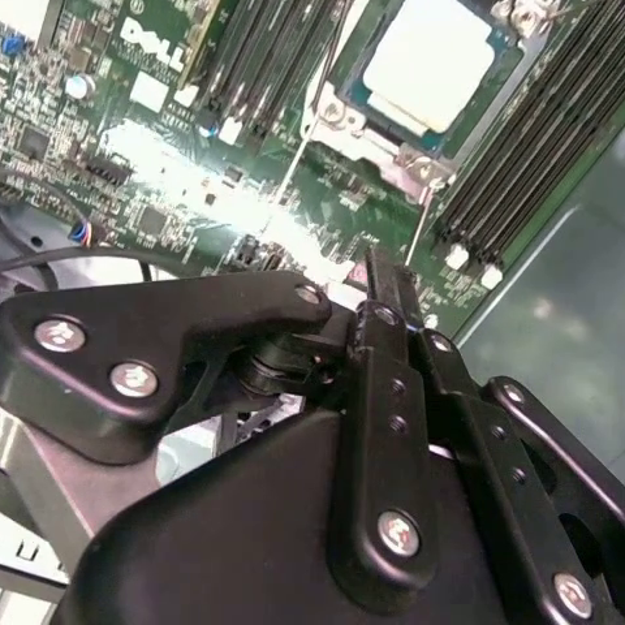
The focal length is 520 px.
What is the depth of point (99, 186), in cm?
23.7
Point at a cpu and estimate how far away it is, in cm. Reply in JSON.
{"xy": [432, 65], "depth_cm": 21.0}
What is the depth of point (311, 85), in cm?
21.8
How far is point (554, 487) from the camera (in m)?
0.11
